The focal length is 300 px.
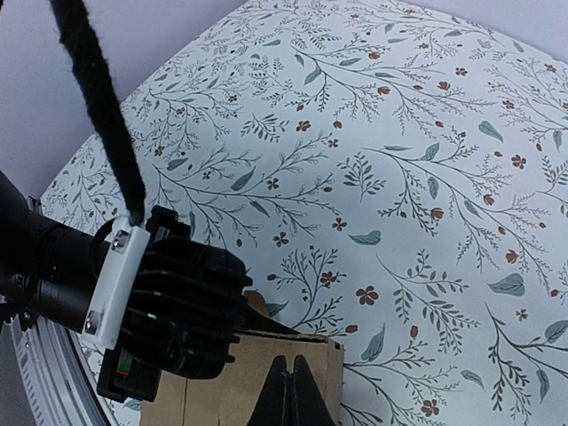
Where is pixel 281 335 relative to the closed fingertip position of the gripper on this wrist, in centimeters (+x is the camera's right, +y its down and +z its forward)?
(-0.3, 0.8, 4.6)

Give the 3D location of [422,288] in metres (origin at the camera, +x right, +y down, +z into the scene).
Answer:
(0.109, 0.062, 0.218)

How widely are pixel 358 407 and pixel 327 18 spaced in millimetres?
534

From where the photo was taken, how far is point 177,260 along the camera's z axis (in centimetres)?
7.1

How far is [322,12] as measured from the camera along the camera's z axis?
0.45 metres

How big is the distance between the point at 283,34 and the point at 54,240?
0.46 meters

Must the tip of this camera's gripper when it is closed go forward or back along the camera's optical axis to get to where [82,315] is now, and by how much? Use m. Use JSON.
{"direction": "forward", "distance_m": 0.027}

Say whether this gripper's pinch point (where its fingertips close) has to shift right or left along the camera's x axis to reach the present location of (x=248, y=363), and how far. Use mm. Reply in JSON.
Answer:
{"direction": "left", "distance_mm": 20}

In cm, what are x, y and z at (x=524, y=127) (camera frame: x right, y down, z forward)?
(25.8, -9.0, 24.6)

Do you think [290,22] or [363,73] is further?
[290,22]

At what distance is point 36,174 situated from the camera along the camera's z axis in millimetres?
492

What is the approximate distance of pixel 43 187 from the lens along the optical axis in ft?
1.69

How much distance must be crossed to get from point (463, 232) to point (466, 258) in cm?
2.3

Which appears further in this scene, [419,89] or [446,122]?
[419,89]

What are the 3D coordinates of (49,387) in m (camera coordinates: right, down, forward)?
(-0.317, 0.237, 0.271)

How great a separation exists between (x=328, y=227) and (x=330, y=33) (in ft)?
1.06

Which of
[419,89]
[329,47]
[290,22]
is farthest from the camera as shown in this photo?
[290,22]

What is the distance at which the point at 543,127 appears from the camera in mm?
238

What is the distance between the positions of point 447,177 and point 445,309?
0.12 m

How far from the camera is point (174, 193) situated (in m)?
0.35

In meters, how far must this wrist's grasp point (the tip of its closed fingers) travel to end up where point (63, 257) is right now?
0.12

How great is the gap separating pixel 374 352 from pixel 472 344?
7.9 cm

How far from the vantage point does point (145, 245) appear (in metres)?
0.08

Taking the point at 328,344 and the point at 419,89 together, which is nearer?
the point at 328,344

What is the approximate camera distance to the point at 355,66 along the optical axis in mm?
357

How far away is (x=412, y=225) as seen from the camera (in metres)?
0.24

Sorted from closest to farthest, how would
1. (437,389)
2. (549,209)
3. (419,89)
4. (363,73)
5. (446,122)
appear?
(437,389) → (549,209) → (446,122) → (419,89) → (363,73)
